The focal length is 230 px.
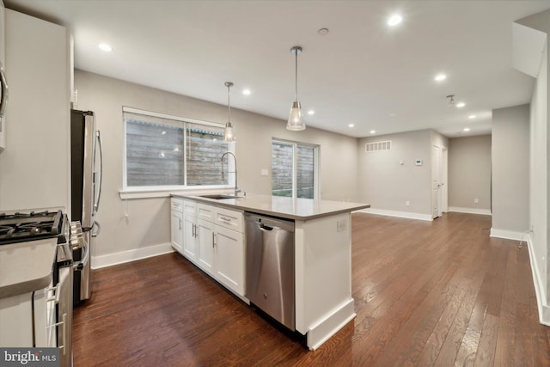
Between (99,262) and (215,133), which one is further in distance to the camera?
(215,133)

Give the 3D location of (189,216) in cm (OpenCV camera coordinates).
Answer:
(-110, 42, 295)

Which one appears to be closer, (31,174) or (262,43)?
(31,174)

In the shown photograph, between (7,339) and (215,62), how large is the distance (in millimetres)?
2746

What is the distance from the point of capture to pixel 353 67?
2768 mm

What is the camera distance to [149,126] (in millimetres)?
3455

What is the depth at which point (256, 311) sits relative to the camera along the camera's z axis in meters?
2.01

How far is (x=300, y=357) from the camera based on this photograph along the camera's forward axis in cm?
150

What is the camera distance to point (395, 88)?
11.3 feet

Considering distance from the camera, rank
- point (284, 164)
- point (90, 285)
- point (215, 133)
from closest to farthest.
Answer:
point (90, 285) < point (215, 133) < point (284, 164)

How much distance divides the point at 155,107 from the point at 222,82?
111cm

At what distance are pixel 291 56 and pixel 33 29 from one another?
223 cm

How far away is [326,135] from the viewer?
21.2 feet

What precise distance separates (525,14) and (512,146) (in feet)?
10.7

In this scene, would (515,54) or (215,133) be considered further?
(215,133)

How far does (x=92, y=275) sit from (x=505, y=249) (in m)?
5.92

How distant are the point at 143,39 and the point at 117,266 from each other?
271 centimetres

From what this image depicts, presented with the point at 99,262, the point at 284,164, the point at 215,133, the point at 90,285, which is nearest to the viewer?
the point at 90,285

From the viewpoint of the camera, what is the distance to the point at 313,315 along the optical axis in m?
1.61

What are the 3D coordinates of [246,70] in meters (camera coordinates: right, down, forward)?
(-0.36, -1.41, 2.87)

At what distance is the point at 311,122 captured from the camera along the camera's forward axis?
18.3 feet

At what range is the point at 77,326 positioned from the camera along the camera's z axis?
182cm

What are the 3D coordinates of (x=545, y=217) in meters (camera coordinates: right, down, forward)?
(2.44, 0.30, 2.07)
